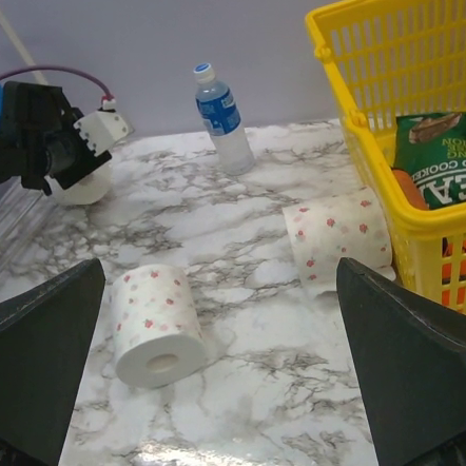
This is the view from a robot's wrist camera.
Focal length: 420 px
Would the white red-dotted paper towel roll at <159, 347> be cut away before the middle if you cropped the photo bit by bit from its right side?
No
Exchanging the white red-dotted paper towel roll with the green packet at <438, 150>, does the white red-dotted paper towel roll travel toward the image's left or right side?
Right
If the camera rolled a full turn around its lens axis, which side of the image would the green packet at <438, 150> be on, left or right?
Right
